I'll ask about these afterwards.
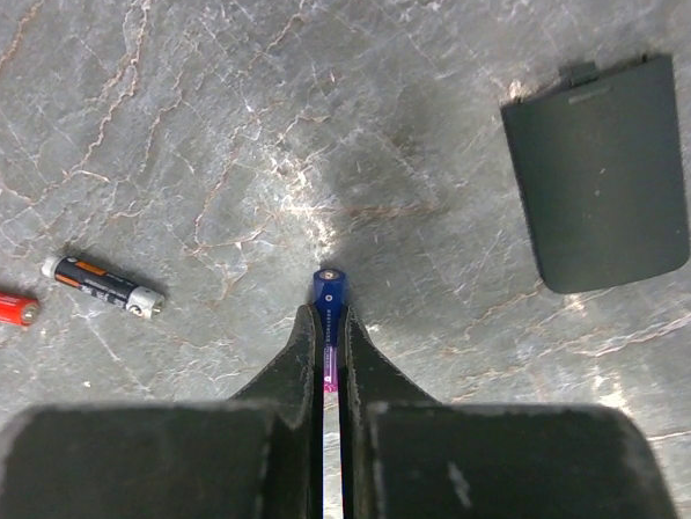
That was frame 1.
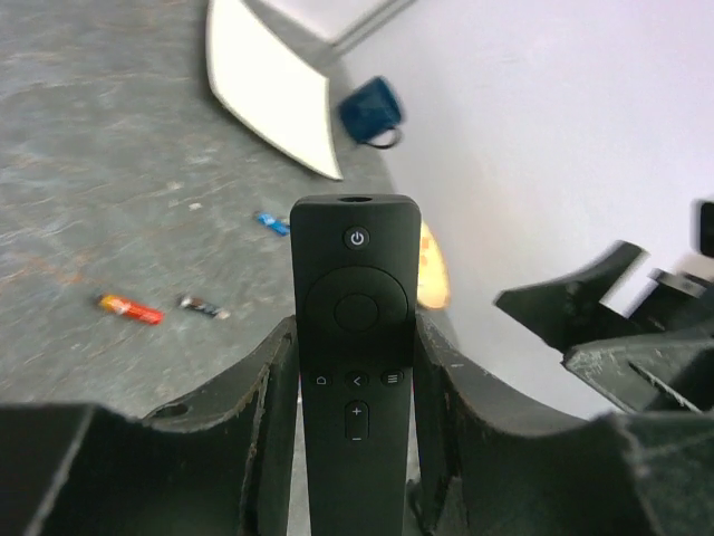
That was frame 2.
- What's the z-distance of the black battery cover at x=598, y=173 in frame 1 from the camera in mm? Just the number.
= 118
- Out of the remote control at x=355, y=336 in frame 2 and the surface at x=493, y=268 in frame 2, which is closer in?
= remote control at x=355, y=336 in frame 2
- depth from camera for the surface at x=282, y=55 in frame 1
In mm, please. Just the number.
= 125
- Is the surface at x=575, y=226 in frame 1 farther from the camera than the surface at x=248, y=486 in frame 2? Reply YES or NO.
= YES
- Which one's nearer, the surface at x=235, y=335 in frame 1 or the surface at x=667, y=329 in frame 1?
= surface at x=667, y=329 in frame 1
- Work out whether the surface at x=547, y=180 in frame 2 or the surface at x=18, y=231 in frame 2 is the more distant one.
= surface at x=547, y=180 in frame 2
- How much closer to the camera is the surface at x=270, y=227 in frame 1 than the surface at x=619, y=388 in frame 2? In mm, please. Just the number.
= 94
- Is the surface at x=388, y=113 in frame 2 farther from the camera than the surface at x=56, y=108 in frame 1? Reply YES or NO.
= YES
